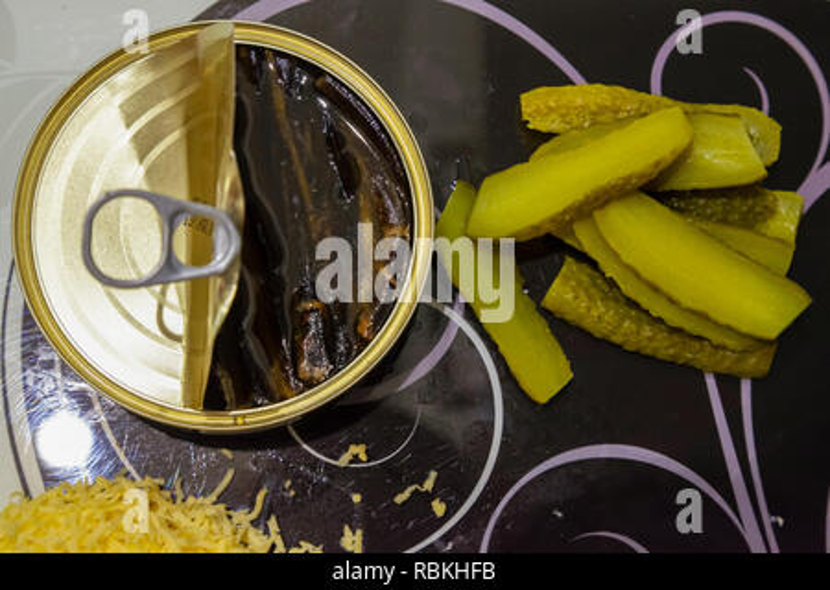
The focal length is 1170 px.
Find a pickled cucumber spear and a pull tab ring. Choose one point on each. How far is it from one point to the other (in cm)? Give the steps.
Pickled cucumber spear: at (633, 104), depth: about 30.9 cm
Pull tab ring: at (170, 224), depth: about 23.8 cm
Gap across the image: about 11.3 cm
Depth gap = 30.9 - 23.8 = 7.1 cm
Straight-line distance = sqrt(gap across the image^2 + depth gap^2) = sqrt(11.3^2 + 7.1^2) = 13.3 cm
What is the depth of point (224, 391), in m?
0.288
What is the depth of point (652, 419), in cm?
32.2
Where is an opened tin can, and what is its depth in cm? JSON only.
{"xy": [150, 152], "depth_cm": 29.3}
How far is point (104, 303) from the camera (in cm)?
29.4
